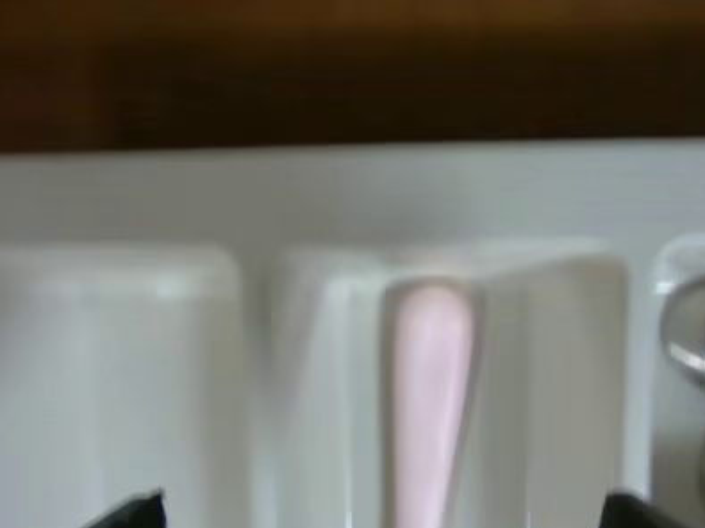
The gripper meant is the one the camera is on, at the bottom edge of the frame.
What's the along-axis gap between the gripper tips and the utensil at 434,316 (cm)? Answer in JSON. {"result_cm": 8.3}
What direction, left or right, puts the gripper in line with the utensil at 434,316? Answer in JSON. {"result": "right"}
